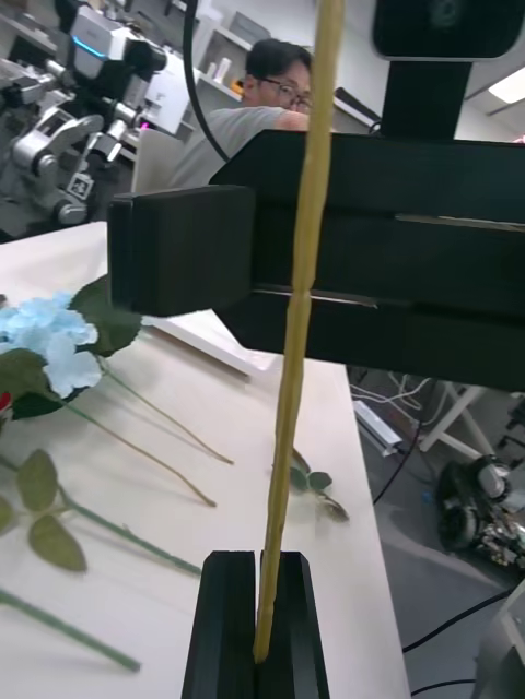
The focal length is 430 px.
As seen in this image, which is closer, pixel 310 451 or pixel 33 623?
pixel 33 623

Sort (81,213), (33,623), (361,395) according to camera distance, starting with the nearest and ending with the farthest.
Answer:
(33,623) < (81,213) < (361,395)

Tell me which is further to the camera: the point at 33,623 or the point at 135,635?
the point at 135,635

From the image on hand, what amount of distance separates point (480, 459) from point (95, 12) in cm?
300.5

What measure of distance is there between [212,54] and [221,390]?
580.3 centimetres

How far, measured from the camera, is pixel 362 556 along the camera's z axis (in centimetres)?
53.5

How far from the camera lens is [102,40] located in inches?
73.63

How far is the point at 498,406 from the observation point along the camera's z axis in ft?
10.81

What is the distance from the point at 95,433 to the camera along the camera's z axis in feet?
1.57

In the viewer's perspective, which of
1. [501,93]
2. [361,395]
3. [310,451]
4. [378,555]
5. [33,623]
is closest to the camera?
[33,623]

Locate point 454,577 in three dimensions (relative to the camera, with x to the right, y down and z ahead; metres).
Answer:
(0.884, 1.039, 1.933)

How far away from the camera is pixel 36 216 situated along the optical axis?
231.3 centimetres

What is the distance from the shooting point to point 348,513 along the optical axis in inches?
23.22

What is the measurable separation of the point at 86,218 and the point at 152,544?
93.88 inches

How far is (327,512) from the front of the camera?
1.874ft

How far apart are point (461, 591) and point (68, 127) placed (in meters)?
2.77

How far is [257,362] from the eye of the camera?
2.721 feet

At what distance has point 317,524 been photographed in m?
0.54

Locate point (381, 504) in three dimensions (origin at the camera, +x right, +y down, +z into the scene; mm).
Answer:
(601, 769, 2123)

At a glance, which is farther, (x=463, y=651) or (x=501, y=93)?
(x=501, y=93)

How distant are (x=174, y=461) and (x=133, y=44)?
2.09m

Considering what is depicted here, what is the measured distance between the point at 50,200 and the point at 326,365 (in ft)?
6.20

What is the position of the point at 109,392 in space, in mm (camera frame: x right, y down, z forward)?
(-194, 55, 553)
